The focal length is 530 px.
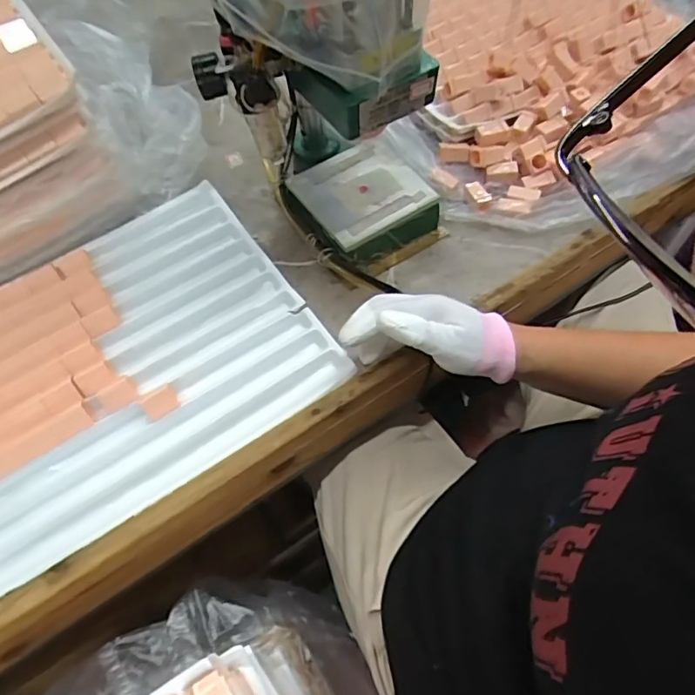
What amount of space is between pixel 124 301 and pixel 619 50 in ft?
2.207

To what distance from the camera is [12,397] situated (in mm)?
490

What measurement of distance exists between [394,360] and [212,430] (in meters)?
0.176

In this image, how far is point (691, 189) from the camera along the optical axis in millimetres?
615

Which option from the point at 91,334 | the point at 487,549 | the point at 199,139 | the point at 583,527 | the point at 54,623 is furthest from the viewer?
the point at 199,139

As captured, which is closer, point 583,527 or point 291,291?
point 583,527

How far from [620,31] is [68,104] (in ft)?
2.195

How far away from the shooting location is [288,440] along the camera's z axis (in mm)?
456

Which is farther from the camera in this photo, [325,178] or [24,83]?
[325,178]

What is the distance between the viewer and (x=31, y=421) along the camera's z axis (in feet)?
1.560

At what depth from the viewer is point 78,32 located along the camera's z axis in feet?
2.008

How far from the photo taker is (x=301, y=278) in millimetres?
574

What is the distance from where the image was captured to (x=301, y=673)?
0.557m

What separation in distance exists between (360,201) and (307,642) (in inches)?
18.88

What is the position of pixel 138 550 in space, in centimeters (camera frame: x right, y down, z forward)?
(-17.2, 16.7, 43.6)

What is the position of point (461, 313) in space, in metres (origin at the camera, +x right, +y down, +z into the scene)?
(0.091, -0.027, 0.427)

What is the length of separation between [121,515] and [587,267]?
1.720ft

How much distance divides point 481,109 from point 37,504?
62.1 cm

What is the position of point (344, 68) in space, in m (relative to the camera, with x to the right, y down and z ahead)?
(-0.002, -0.215, 0.410)

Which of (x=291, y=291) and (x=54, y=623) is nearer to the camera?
(x=54, y=623)

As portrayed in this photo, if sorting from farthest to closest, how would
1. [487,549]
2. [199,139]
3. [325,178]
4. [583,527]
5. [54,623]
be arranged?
[199,139] > [325,178] > [54,623] > [487,549] > [583,527]

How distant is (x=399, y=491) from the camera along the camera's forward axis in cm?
51.7

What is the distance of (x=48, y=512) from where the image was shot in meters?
0.451
